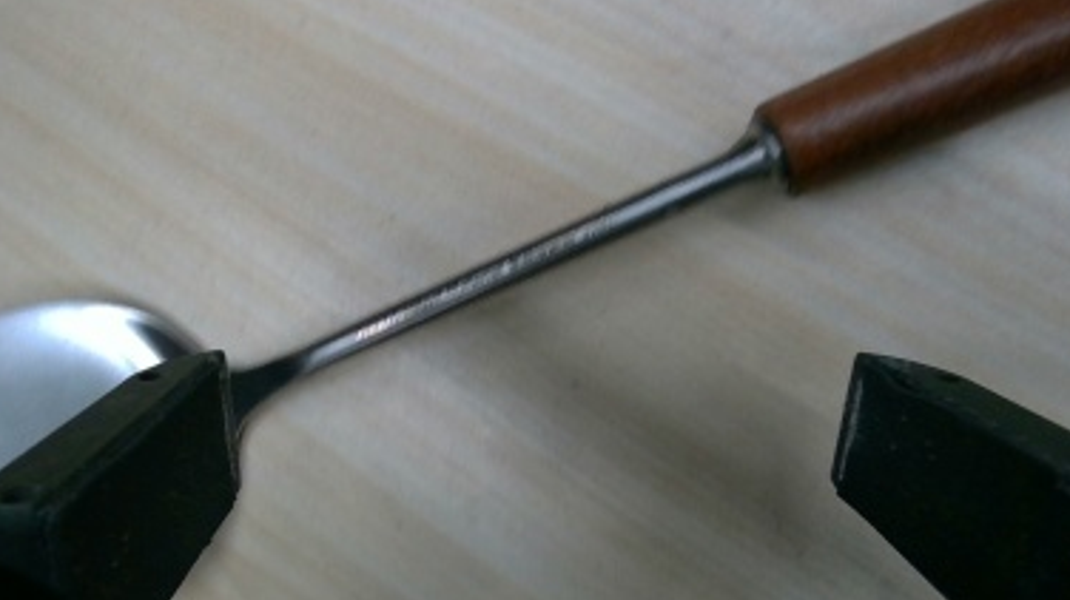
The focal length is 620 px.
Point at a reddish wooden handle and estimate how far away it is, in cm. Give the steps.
Location: (988, 58)
Edges: (912, 37), (951, 128)
Apparent size = √((951 - 912)² + (128 - 37)²) = 99 px
Physical size ≈ 1.6 cm
Depth = focal length × physical size / apparent size = 620 × 1.6 / 99 = 10.0 cm
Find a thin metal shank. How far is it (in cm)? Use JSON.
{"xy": [749, 160], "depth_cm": 10.9}
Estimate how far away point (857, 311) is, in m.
0.114
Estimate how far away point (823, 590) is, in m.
0.118
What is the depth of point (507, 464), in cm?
13.5
